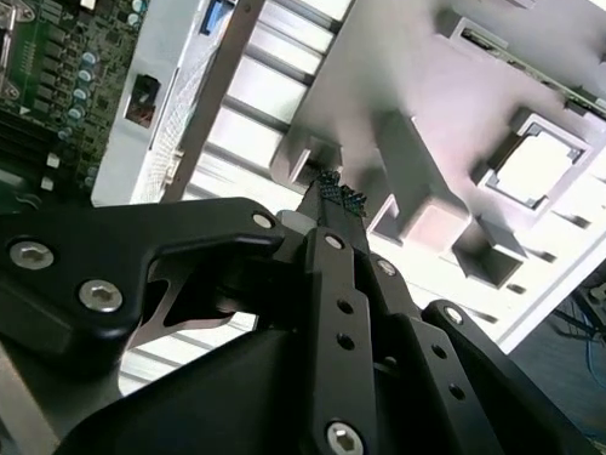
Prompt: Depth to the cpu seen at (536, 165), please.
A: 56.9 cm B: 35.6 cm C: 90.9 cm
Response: B

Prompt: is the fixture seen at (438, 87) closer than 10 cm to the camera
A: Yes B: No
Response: B

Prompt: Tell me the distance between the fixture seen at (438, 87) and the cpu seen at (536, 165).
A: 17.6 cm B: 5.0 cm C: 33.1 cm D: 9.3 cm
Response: D

